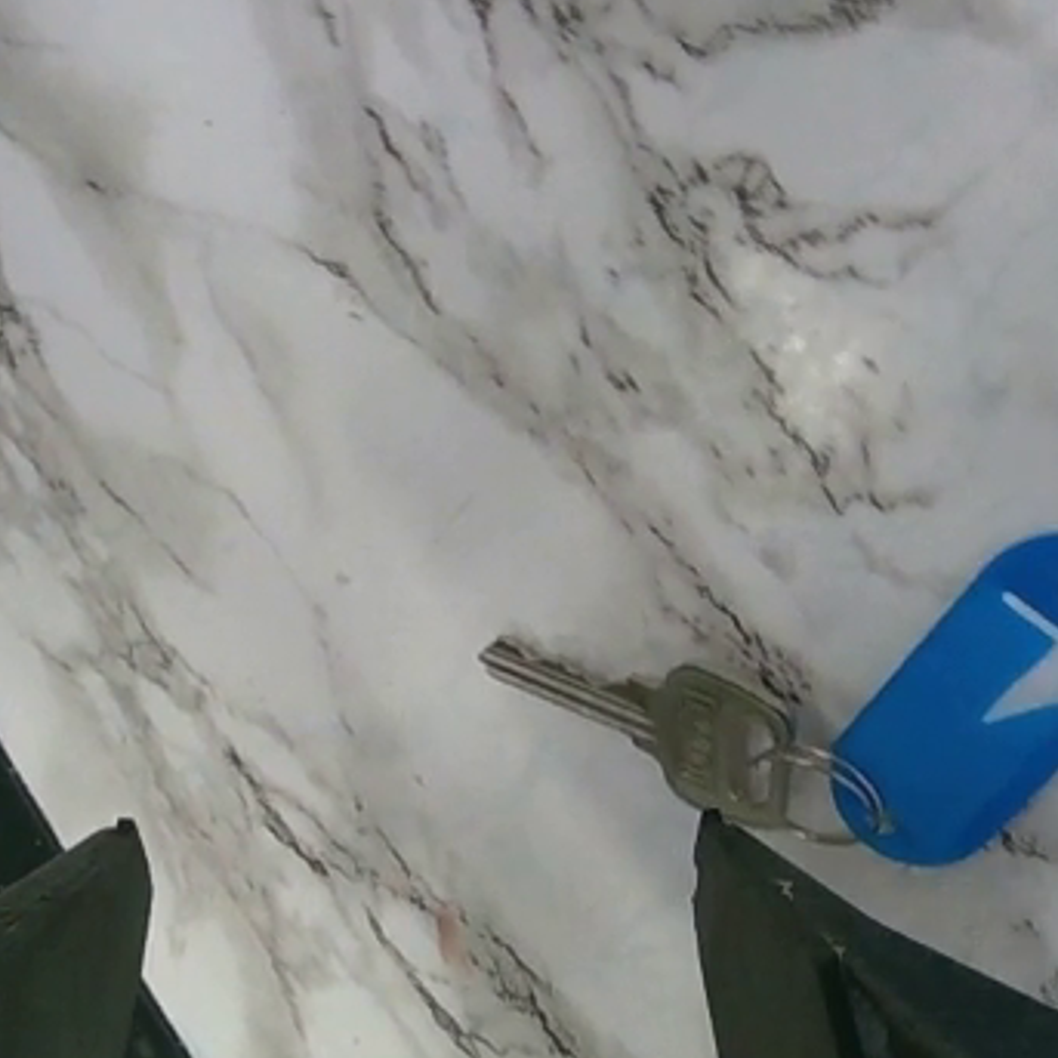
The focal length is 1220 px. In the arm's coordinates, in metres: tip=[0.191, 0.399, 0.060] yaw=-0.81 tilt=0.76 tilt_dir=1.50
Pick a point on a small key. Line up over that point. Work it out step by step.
Small key: at (717, 732)
Spot straight below the gripper: (590, 735)
Offset right in the image ≈ 0.022 m
Offset up in the image ≈ 0.005 m
Image right, in the arm's axes = (cos(yaw), sin(yaw)) = (cos(-0.81), sin(-0.81)) = (0.689, -0.724)
Image up, in the arm's axes = (-sin(yaw), cos(yaw)) = (0.724, 0.689)
Move = offset right * image right + offset up * image up = 0.022 * (0.689, -0.724) + 0.005 * (0.724, 0.689) = (0.019, -0.012) m
Goal = tip + move = (0.191, 0.399) + (0.019, -0.012) = (0.210, 0.387) m
Length of the move = sqrt(0.019^2 + (-0.012)^2) = 0.022 m
Lined up to begin with (within 0.02 m)? 0.022 >= 0.02, so no
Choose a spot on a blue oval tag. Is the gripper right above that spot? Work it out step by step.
Blue oval tag: at (1053, 640)
Spot straight below the gripper: (590, 735)
Offset right in the image ≈ 0.062 m
Offset up in the image ≈ 0.025 m
Image right, in the arm's axes = (cos(yaw), sin(yaw)) = (cos(-0.81), sin(-0.81)) = (0.689, -0.724)
Image up, in the arm's axes = (-sin(yaw), cos(yaw)) = (0.724, 0.689)
Move = offset right * image right + offset up * image up = 0.062 * (0.689, -0.724) + 0.025 * (0.724, 0.689) = (0.061, -0.028) m
Goal = tip + move = (0.191, 0.399) + (0.061, -0.028) = (0.252, 0.371) m
Length of the move = sqrt(0.061^2 + (-0.028)^2) = 0.067 m
Lined up (within 0.02 m)? 0.067 >= 0.02, so no
